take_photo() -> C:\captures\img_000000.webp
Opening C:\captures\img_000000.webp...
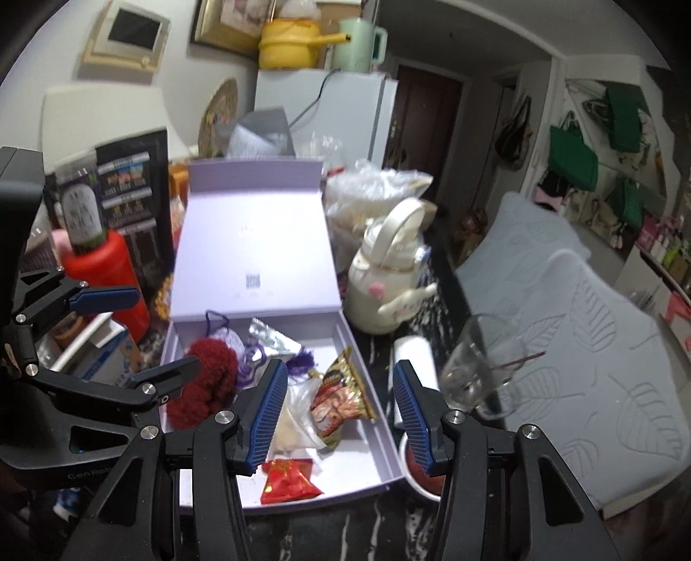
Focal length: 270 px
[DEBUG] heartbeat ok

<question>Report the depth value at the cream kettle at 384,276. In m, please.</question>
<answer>0.293 metres.</answer>
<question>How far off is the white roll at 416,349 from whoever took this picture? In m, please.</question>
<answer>0.307 metres.</answer>
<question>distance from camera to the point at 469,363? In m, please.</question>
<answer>0.233 metres.</answer>
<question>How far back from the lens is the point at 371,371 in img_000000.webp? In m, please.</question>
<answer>0.311 metres.</answer>
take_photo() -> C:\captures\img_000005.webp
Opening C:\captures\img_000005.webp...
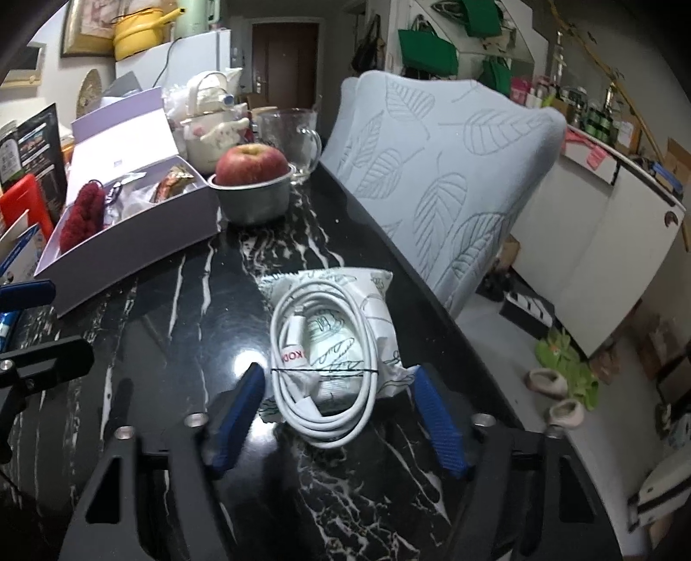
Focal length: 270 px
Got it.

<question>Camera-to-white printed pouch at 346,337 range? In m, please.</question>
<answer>0.113 metres.</answer>
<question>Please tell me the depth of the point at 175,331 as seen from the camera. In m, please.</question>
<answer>0.155 metres.</answer>
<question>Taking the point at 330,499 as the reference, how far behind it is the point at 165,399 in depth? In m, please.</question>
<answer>0.026 metres.</answer>
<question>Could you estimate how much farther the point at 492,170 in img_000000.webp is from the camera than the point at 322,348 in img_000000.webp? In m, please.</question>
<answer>1.675 metres.</answer>
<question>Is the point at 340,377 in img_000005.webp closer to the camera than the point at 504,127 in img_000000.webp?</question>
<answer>Yep.</answer>
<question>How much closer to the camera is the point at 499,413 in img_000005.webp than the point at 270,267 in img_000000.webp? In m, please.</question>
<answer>0.186 metres.</answer>
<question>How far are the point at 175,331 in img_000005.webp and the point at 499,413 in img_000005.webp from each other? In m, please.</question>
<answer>0.213 metres.</answer>
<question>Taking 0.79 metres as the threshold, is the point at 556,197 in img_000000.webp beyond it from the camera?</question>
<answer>Yep.</answer>
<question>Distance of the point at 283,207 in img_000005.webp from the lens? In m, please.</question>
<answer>0.247 metres.</answer>
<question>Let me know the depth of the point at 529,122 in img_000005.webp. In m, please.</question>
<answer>0.182 metres.</answer>
